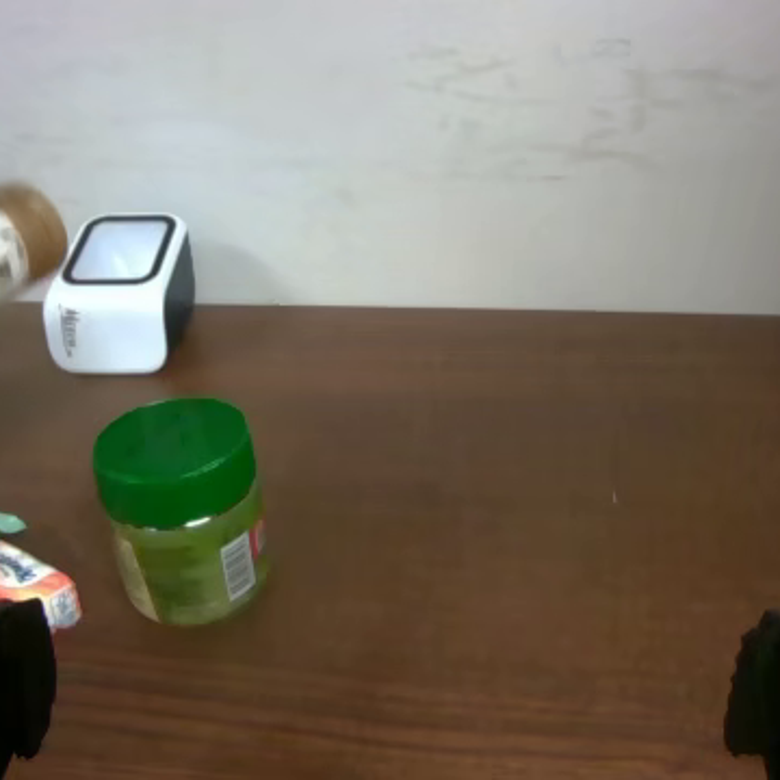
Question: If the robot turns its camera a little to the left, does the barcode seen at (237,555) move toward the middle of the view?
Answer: yes

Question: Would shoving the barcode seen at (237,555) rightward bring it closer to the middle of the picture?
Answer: yes

